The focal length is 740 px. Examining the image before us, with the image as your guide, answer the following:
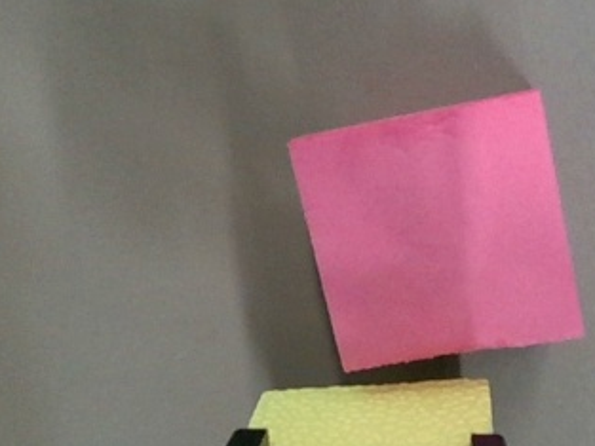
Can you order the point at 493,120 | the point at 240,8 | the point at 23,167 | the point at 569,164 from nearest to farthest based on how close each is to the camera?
the point at 493,120
the point at 569,164
the point at 240,8
the point at 23,167

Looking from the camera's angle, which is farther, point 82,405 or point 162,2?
point 82,405

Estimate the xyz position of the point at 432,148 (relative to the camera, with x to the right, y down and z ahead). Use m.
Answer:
(0.031, -0.017, 0.168)

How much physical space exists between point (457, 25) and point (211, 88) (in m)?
0.081

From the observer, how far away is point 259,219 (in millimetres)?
247

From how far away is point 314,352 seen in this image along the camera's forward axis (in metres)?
0.250

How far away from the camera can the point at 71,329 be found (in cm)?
27.6

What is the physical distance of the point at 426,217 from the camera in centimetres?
17.2

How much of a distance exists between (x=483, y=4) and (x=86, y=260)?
15.9 centimetres

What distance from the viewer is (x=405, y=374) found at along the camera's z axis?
243 mm

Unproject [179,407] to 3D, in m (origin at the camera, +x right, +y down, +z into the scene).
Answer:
(-0.040, 0.065, 0.269)

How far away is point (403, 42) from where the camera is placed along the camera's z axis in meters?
0.223

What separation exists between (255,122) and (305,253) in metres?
0.045

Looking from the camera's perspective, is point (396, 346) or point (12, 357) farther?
point (12, 357)

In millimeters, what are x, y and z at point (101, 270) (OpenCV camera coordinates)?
(-66, 16, 267)

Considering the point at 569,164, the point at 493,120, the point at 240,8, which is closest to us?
the point at 493,120

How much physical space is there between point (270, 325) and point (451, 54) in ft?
0.353

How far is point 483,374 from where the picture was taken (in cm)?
23.4

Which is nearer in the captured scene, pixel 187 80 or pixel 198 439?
pixel 187 80

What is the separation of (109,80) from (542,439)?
0.607 ft

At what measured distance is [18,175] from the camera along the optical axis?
27.0 centimetres

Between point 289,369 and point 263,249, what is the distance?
4.2 centimetres

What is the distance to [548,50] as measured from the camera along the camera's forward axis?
0.210 meters
